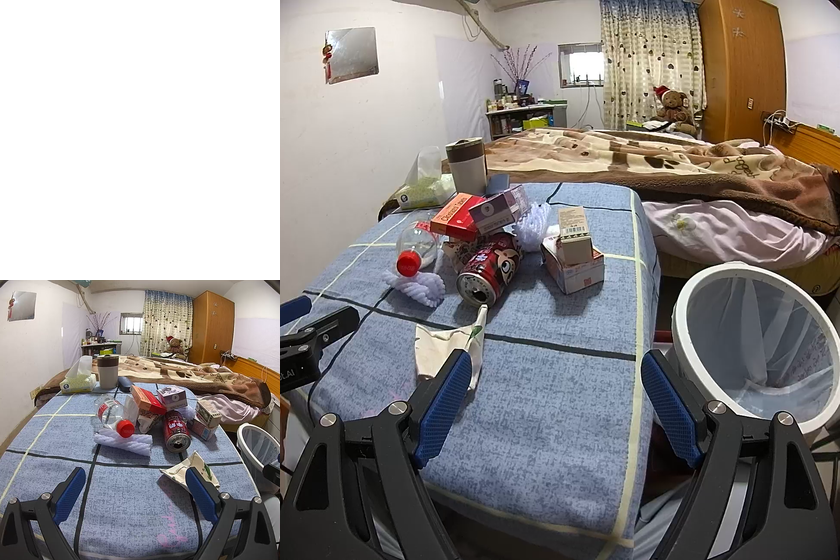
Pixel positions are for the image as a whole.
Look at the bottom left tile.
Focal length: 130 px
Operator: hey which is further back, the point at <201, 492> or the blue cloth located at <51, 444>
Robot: blue cloth located at <51, 444>
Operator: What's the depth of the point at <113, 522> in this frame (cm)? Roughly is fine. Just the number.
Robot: 13
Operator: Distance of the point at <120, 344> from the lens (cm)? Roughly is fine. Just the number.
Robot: 247
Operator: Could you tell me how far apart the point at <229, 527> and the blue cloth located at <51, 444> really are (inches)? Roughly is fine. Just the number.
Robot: 12
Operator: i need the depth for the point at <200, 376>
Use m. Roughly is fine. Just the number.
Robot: 1.09
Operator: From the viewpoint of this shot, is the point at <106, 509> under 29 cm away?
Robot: Yes.
